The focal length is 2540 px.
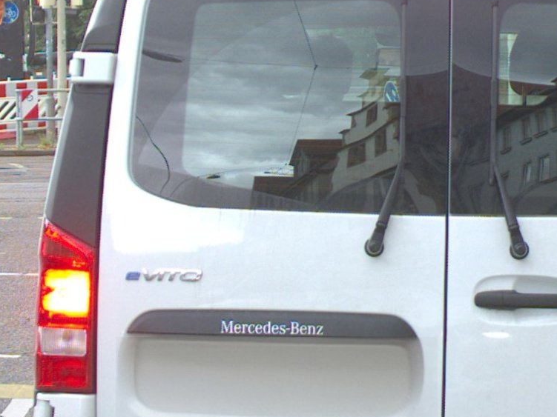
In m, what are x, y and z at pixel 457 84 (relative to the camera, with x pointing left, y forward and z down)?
(-0.38, 5.35, -0.26)

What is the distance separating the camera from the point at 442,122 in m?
5.45

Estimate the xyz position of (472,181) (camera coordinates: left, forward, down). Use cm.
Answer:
(-42, 548, -6)

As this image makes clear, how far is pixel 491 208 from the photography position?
542 centimetres

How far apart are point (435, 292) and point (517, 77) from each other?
1.62ft

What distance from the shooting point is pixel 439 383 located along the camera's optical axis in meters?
5.44

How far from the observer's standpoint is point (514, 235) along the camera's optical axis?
540 cm

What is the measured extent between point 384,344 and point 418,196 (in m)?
0.33

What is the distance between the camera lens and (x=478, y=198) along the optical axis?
5432 millimetres

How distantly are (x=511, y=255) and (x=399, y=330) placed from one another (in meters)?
0.29

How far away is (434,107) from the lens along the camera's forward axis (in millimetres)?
5472

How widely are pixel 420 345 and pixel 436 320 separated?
0.08 m

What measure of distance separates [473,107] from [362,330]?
0.53 meters

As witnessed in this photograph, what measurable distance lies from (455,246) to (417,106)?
12.1 inches

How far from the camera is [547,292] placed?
214 inches

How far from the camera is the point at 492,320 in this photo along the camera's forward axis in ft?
17.8

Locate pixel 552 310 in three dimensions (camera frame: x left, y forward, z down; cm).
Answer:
(-59, 543, 22)

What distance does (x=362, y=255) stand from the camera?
5430mm
